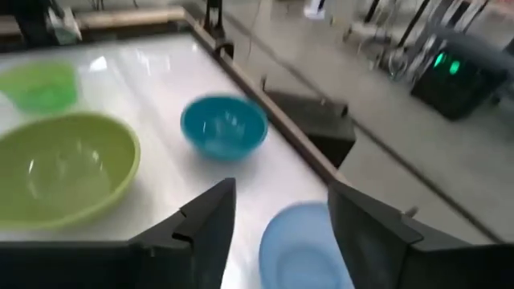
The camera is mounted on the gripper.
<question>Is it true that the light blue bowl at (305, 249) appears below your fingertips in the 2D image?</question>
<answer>Yes.</answer>
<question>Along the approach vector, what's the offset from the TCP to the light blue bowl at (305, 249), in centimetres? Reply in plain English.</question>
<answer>The along-axis distance from the fingertips to the light blue bowl at (305, 249) works out to 21.7 centimetres.</answer>
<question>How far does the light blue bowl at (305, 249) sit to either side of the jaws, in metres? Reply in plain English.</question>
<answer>Measured left/right from the fingertips, the light blue bowl at (305, 249) sits 0.062 metres right.</answer>
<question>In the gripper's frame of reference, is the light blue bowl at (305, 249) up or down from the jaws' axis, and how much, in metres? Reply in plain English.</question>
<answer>For the arm to point straight at the light blue bowl at (305, 249), its up/down shift in the gripper's own frame is 0.228 metres down.</answer>
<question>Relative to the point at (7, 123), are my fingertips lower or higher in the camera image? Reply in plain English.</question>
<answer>In the camera image, the fingertips appear lower than the point at (7, 123).</answer>
